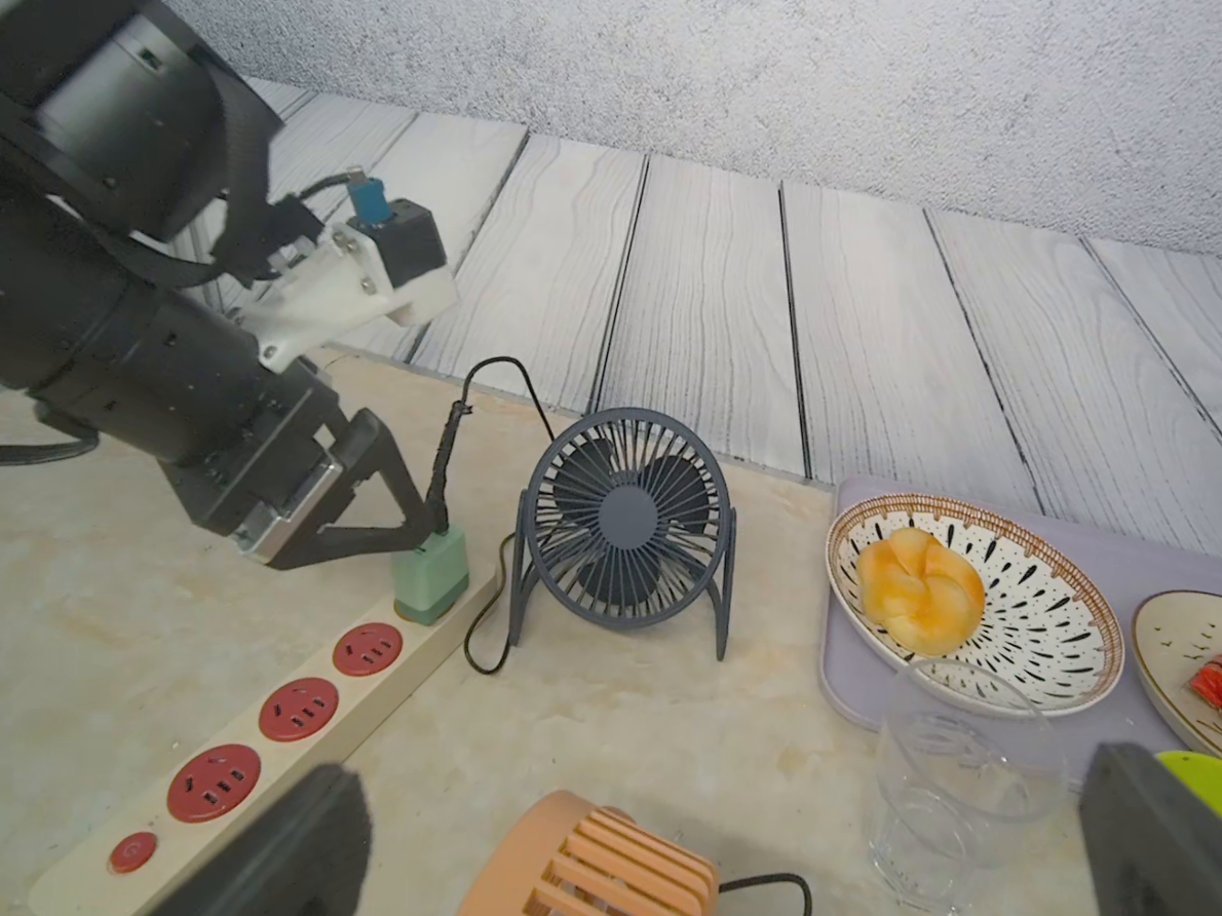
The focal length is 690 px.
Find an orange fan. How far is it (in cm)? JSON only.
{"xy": [582, 884], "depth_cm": 20.6}
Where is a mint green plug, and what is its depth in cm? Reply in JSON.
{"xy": [431, 572], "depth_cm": 39.6}
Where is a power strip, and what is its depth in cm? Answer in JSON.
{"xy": [172, 829], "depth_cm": 32.2}
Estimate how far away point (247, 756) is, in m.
0.346
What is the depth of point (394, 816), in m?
0.345
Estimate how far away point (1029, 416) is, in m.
0.598
